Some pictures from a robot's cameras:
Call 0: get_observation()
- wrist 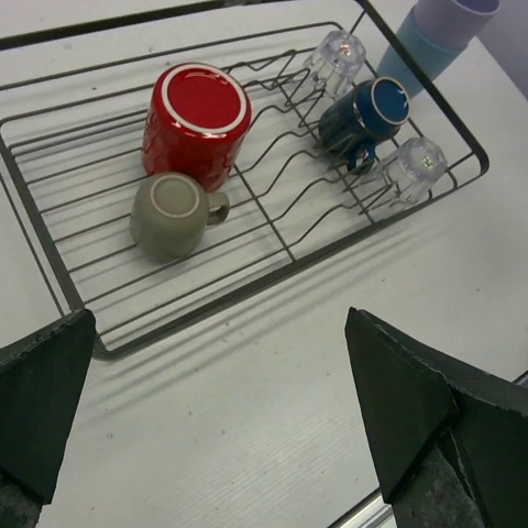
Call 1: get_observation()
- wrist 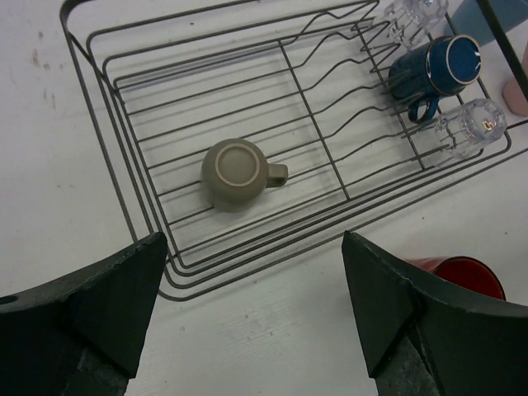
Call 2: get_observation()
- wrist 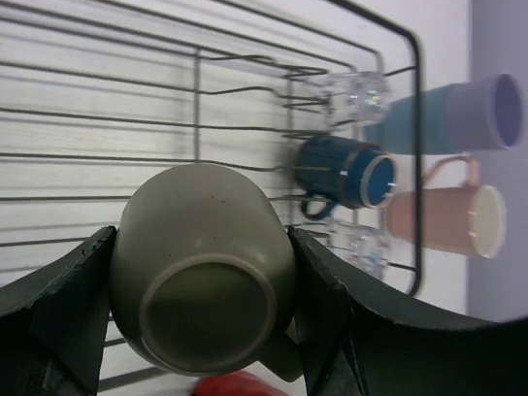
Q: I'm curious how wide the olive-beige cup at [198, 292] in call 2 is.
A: 6.1 centimetres
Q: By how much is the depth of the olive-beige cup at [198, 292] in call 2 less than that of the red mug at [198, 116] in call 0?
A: 22.7 centimetres
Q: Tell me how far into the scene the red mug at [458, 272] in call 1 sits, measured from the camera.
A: 32.9 centimetres
